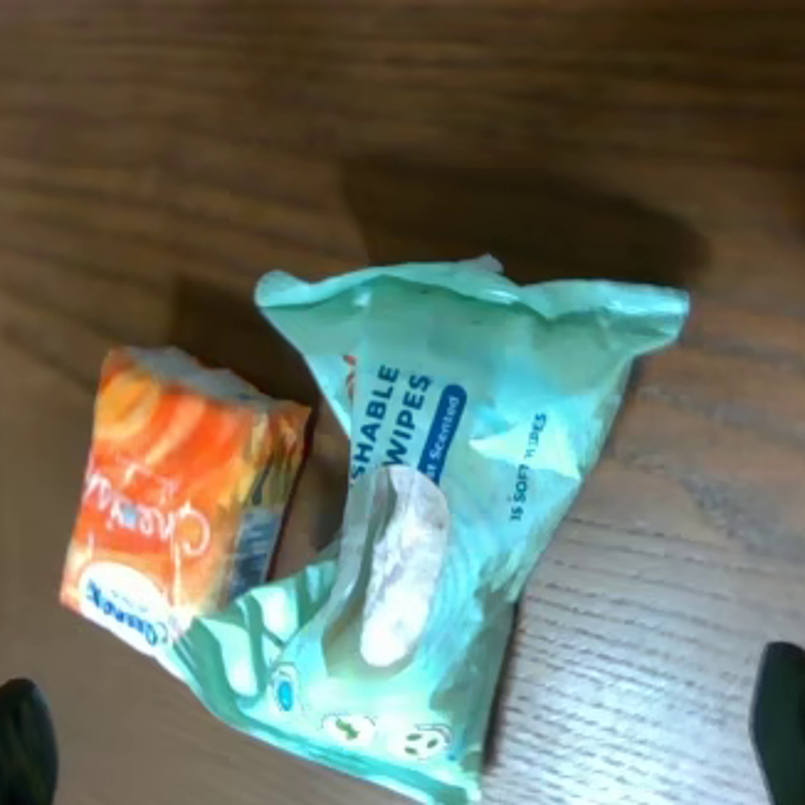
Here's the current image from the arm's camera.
**I'd like the real length of the orange packet, please. I need it in metres. No need to be exact. Leave out the unit.**
0.07

**Estimate the camera's range to the orange packet. I need it in metres. No need to be exact. Leave out the unit.**
0.18

**check: width of the orange packet < 0.1 m? (yes/no)**
Yes.

**Along the viewing direction, how far away is the green wipes pack, in metres? No need to be exact. Leave out the unit.**
0.15

